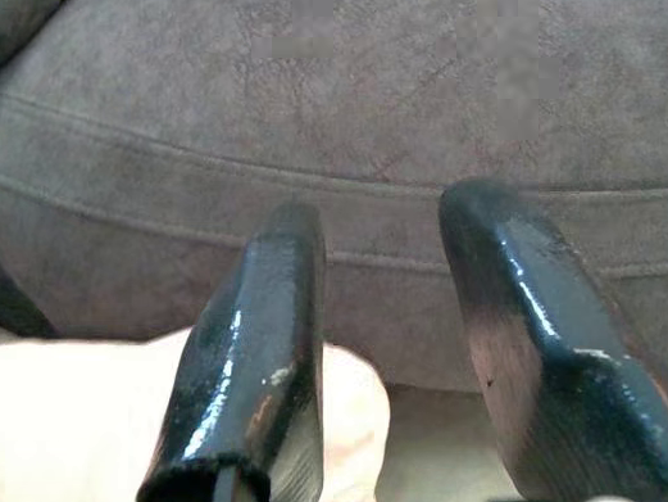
(1) From this vantage point, how far off is the spot at (x=403, y=167)?
Solution: 225 millimetres
(2) From this vantage point, how far off is the spot at (x=168, y=333)?
Solution: 293 millimetres
(3) From this vantage point, how far off is the spot at (x=51, y=500)?
Solution: 246 millimetres
(4) From this vantage point, how far off is the spot at (x=528, y=276)?
Solution: 64 millimetres
